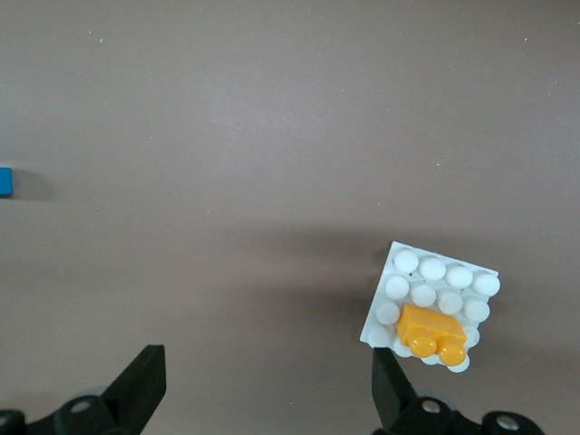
Please report the distance between the lens and the surface at (431, 257). Roughly is fine. Say it as you would aloud. Thirty-nine centimetres.
Find the depth of the surface at (301, 283). Roughly is fine. Say it as you would aloud. Forty-two centimetres.
Compute the depth of the block @ (432, 331) in camera coordinates. Roughly is fine. Say it as you would aloud. Thirty-seven centimetres.
distance from camera to the surface at (366, 309)? Roughly is fine. Say it as you would aloud. Forty-two centimetres.
how far is the surface at (7, 160) from the block @ (432, 331) in real life
Roughly is fine. Say it as you would aloud. Fifty-two centimetres.
If I drew a straight line from the surface at (459, 161) to the surface at (528, 114), how long would it be? Roughly is fine. Say it as you would aloud. Nine centimetres.
Looking at this photo, what's the depth of the surface at (7, 160)? Roughly is fine. Say it as you would aloud. Forty-two centimetres.
